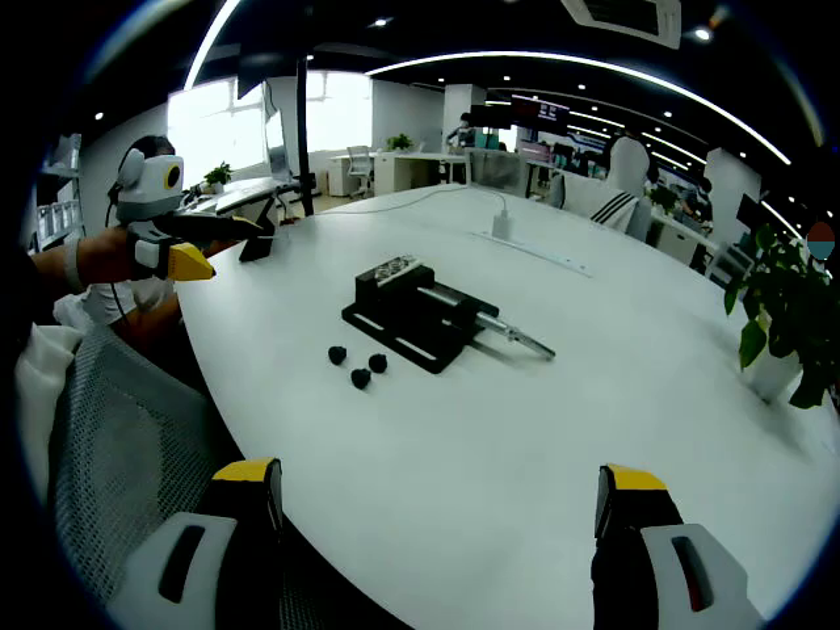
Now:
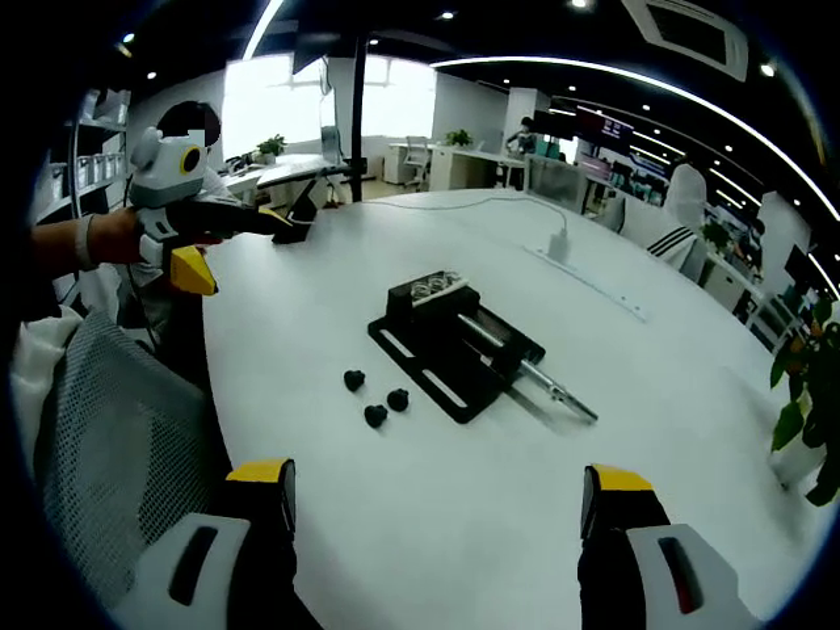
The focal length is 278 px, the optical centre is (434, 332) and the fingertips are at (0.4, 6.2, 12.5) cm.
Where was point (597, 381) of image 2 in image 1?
[551, 327]
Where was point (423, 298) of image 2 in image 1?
[385, 279]
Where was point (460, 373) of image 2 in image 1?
[426, 334]
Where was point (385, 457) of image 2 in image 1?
[374, 410]
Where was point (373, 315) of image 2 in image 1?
[344, 303]
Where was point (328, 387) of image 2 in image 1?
[315, 364]
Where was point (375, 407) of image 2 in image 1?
[360, 370]
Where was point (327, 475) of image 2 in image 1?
[325, 435]
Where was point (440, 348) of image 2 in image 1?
[406, 318]
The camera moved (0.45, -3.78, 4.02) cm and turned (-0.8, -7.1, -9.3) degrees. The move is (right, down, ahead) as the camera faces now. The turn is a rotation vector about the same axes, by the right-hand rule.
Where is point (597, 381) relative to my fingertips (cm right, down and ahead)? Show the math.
Match in image 1: (551, 327)
Lens distortion: too large to triangulate
Depth by eye ~ 27.4 cm
Right of the camera ~ 18.5 cm
Down from the camera ~ 5.6 cm
Offset = (right, down, depth) - fingertips = (18.5, 5.6, 27.4) - (0.4, 6.2, 12.5) = (18.1, -0.6, 14.9) cm
Between the fingers? no
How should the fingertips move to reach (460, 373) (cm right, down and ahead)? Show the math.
Match in image 1: (426, 334)
Lens distortion: small
Corrected for the turn = (426, 334) rotated by (0.8, 7.1, 9.3) degrees = (460, 332)
Parallax in y = 332 - 373 = -41 px
Pixels from centre = 332 - 332 = 0 px
Depth = (focal length * move down - pixels from centre * move ahead) / parallax = (278 * (-3.78) - 0 * 4.02) / (-41) = (-1050.84 - 0) / (-41) = -1050.84 / (-41) = 25.6 cm
Right of the camera = (x - centre x) * depth / focal length = (460 - 434) * 25.6 / 278 = 2.4 cm
Down from the camera = (y - centre y) * depth / focal length = (373 - 332) * 25.6 / 278 = 3.8 cm
Offset = (right, down, depth) - fingertips = (2.4, 3.8, 25.6) - (0.4, 6.2, 12.5) = (2.0, -2.4, 13.1) cm
Between the fingers? no
